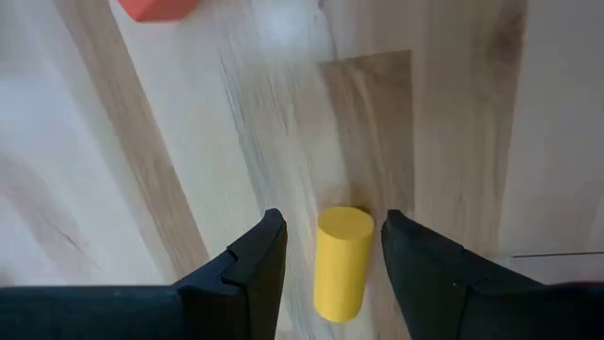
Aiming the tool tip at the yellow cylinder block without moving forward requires 0.8 centimetres right and 3.7 centimetres down.
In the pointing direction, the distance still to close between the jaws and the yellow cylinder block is 2.9 centimetres.
